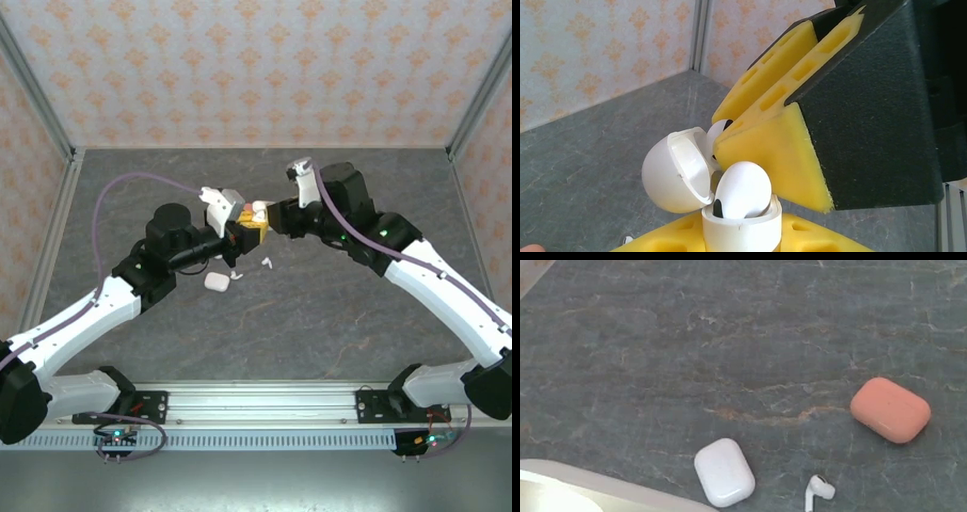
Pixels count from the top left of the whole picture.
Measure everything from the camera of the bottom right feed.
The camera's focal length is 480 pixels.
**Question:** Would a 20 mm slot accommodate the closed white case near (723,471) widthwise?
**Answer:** no

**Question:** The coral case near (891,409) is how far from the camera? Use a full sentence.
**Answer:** The coral case near (891,409) has a depth from the camera of 391 mm.

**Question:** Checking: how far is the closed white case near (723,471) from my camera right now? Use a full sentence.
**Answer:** The closed white case near (723,471) sits 413 mm from the camera.

